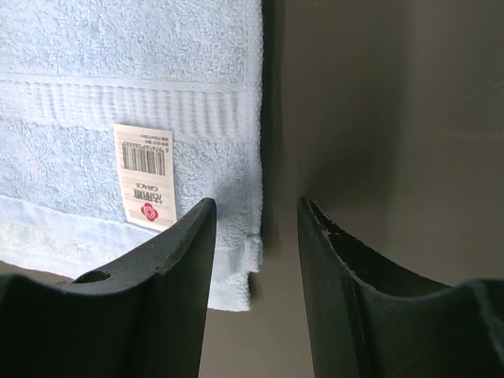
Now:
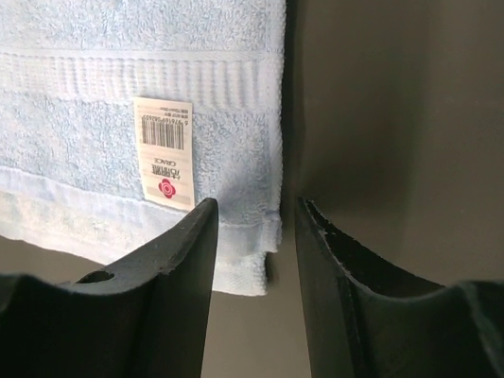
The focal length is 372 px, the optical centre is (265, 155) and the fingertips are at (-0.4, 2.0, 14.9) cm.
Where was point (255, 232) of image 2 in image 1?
[237, 253]
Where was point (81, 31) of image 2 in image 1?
[57, 58]
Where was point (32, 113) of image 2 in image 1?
[7, 137]
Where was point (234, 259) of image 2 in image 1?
[219, 277]
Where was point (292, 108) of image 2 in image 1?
[271, 136]
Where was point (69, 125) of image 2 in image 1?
[47, 149]
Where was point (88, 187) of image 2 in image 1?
[69, 210]
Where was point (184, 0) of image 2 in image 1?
[163, 32]
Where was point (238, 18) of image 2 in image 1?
[217, 52]
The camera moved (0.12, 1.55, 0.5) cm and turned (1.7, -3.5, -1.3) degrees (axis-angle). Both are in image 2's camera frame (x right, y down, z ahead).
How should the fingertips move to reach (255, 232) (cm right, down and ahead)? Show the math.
Match in image 1: (237, 253)
Lens distortion: small
With the camera's turn undone = (237, 253) rotated by (-1.7, 3.5, 1.3) degrees = (257, 264)
Parallax in y = 264 - 232 = 32 px
Pixels from centre = 264 - 155 = 109 px
Depth = (focal length * move down - pixels from centre * move ahead) / parallax = (372 * 1.55 - 109 * 0.5) / 32 = (576.6 - 54.5) / 32 = 522.1 / 32 = 16.3 cm
Right of the camera = (x - centre x) * depth / focal length = (255 - 265) * 16.3 / 372 = -0.4 cm
Down from the camera = (y - centre y) * depth / focal length = (232 - 155) * 16.3 / 372 = 3.4 cm
From the fingertips = (right, down, depth) - fingertips = (-0.4, 3.4, 16.3) - (-0.4, 2.0, 14.9) = (0.0, 1.4, 1.4) cm
Between the fingers? no
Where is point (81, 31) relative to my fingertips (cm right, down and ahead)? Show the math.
Match in image 1: (57, 58)
Lens distortion: small
With the camera's turn undone = (57, 58) rotated by (-1.7, 3.5, 1.3) degrees = (89, 68)
Parallax in y = 68 - 31 = 37 px
Pixels from centre = 68 - 155 = -87 px
Depth = (focal length * move down - pixels from centre * move ahead) / parallax = (372 * 1.55 - (-87) * 0.5) / 37 = (576.6 - (-43.5)) / 37 = 620.1 / 37 = 16.8 cm
Right of the camera = (x - centre x) * depth / focal length = (81 - 265) * 16.8 / 372 = -8.3 cm
Down from the camera = (y - centre y) * depth / focal length = (31 - 155) * 16.8 / 372 = -5.6 cm
From the fingertips = (right, down, depth) - fingertips = (-8.3, -5.6, 16.8) - (-0.4, 2.0, 14.9) = (-7.9, -7.6, 1.9) cm
Between the fingers? no
